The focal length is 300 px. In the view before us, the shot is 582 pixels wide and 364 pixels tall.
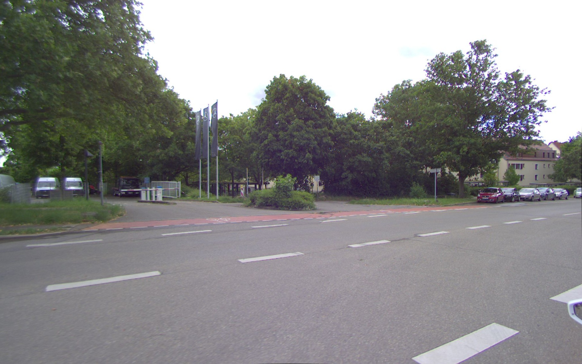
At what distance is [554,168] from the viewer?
72352 mm

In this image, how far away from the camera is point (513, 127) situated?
2999 centimetres

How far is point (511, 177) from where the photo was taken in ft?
207

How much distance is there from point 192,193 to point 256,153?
25.3ft

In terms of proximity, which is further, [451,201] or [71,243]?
[451,201]

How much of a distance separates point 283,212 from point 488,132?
25.7 meters

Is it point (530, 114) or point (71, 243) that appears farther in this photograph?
point (530, 114)

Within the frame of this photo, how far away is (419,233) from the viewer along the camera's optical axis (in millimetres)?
9324

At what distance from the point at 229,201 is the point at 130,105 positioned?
11.0 meters

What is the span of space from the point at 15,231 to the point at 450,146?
32.7 meters

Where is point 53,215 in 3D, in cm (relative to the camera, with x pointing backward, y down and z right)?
(-1068, 108, -859)

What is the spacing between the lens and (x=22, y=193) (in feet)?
74.1

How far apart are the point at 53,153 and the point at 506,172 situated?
76.1m

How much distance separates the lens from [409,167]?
32.5m

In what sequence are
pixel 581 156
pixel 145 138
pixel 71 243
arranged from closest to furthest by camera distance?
pixel 71 243
pixel 145 138
pixel 581 156

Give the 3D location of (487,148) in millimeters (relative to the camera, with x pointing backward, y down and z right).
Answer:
(-32230, -3697, 21021)

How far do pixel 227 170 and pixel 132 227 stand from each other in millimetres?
41206

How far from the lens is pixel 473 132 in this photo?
31.0 metres

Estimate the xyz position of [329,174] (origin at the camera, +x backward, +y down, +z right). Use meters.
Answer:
(-31.06, -1.00, 3.77)

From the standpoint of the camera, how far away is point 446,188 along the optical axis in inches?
1714

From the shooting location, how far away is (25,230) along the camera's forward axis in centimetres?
860

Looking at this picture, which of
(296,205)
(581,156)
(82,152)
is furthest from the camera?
(581,156)

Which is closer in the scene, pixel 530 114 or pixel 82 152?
pixel 82 152
